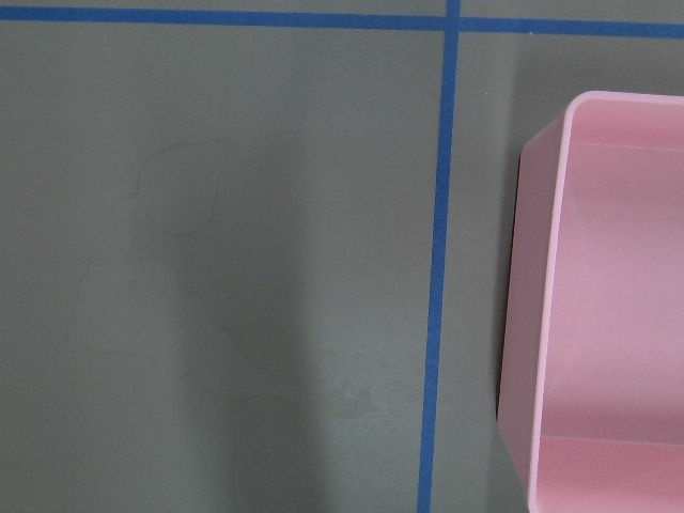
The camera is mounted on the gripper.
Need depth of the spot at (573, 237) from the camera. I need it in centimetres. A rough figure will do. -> 36 centimetres
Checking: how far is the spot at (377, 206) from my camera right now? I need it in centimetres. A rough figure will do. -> 37 centimetres
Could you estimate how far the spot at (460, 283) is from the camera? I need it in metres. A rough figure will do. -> 0.37 metres
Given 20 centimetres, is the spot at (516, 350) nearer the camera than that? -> no
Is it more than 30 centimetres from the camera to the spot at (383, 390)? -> yes
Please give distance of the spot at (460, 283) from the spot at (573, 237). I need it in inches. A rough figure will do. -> 3 inches
